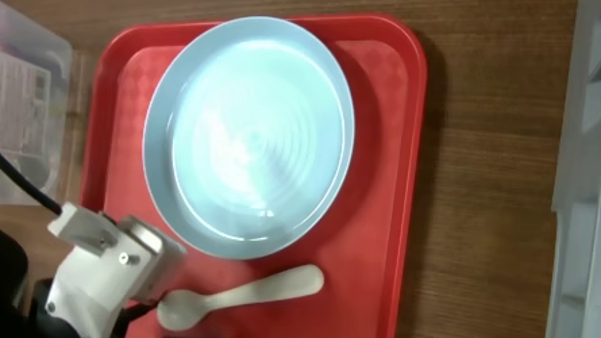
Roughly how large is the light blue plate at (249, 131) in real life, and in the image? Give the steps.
Actual span ~ 18.2 cm
Edges: (249, 18), (249, 257)
Span in the image = 257 - 18 = 239 px
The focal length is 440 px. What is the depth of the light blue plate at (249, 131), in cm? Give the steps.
Distance = focal length * actual span / span in the image = 440 * 18.2 / 239 = 33.5 cm
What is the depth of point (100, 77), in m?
0.389
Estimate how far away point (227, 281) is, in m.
0.354
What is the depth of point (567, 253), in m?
0.219
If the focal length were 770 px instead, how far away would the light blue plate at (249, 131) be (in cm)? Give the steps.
Distance = focal length * actual span / span in the image = 770 * 18.2 / 239 = 58.6 cm
